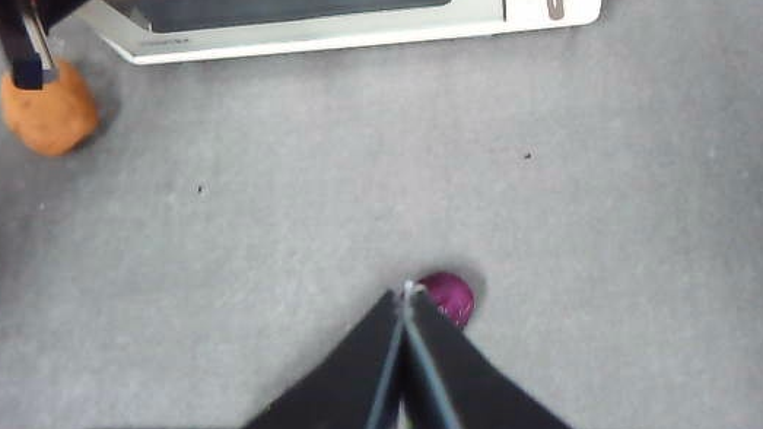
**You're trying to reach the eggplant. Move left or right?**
right

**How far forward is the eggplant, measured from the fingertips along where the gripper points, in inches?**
9.1 inches

